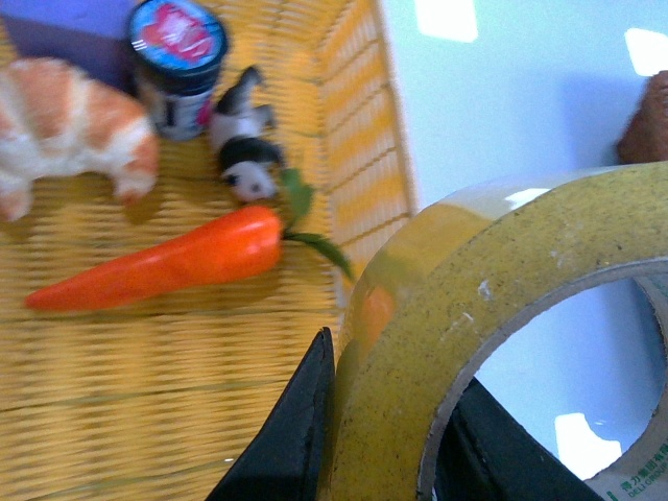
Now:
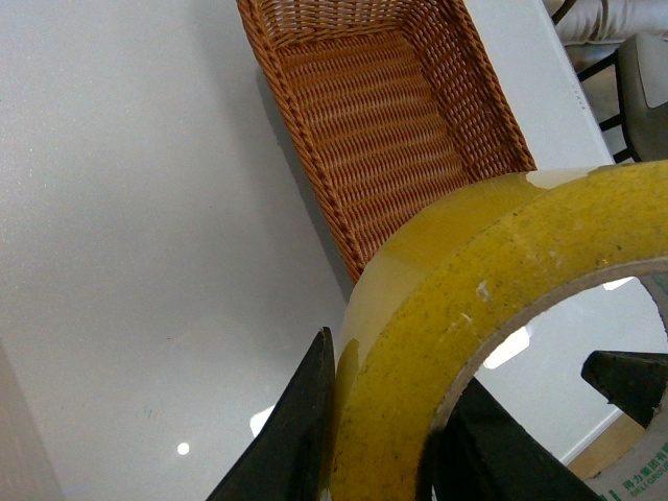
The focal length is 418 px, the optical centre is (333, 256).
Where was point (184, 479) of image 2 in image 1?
out of view
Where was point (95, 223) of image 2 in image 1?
hidden
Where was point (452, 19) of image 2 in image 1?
out of view
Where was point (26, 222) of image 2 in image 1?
hidden
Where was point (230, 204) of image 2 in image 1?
hidden
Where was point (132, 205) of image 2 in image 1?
hidden
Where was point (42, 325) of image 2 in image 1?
hidden
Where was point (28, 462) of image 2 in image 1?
hidden
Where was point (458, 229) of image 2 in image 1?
moved
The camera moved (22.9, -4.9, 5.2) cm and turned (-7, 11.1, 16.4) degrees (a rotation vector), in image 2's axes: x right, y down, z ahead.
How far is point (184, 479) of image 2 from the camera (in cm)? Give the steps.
Same point in image 1: out of view, so can't triangulate
Depth ≈ 29.5 cm
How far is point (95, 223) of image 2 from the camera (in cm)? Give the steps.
Same point in image 1: hidden, so can't triangulate
Depth ≈ 31.4 cm
